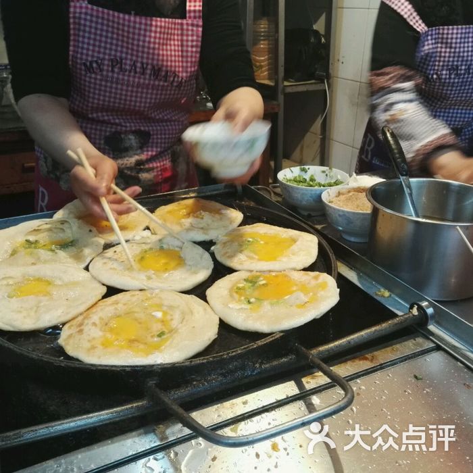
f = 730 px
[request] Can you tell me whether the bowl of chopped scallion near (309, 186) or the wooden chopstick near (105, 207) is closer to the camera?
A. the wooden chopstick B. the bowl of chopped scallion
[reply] A.
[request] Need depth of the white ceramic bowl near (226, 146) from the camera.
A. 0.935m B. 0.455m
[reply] A.
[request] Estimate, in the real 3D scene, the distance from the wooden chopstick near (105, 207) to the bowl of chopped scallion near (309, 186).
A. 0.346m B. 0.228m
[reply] A.
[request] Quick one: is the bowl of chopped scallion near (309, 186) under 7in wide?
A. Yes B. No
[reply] A.
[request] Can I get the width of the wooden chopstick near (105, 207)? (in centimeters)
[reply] 0.8cm
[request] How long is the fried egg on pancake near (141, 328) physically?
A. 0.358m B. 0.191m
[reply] B.
